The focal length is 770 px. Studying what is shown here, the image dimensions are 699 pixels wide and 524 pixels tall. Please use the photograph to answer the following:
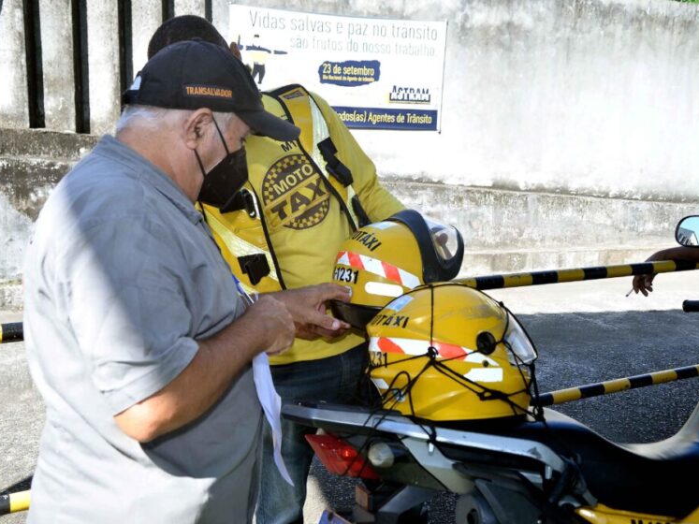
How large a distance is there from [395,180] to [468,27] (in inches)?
78.5

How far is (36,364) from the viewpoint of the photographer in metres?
1.59

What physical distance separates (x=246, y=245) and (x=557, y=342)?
15.1 ft

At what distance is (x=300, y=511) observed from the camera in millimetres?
2462

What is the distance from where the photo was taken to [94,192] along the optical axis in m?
1.43

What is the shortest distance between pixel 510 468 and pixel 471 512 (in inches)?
6.3

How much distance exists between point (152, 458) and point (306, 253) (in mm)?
955

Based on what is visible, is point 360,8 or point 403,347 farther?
point 360,8

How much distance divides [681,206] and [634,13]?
2.60 metres

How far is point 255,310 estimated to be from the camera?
167cm

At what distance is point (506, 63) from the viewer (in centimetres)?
935

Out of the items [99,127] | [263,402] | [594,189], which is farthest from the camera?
[594,189]

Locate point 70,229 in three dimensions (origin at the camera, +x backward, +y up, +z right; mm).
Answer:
(-1394, 59, -505)

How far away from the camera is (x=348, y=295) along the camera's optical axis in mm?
2137

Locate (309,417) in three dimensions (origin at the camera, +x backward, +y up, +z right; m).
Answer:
(-1.87, -0.38, -0.10)

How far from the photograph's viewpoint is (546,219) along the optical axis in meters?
9.62

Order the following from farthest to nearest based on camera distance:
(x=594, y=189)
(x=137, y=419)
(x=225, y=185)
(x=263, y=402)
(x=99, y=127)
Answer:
(x=594, y=189)
(x=99, y=127)
(x=225, y=185)
(x=263, y=402)
(x=137, y=419)

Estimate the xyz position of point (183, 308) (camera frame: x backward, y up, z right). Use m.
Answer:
(-1.43, -0.09, -0.31)

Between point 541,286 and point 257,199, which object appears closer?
point 257,199

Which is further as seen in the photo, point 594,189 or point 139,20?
point 594,189

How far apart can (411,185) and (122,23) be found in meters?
3.57

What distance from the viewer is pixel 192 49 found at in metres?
1.62

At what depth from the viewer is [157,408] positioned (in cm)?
138
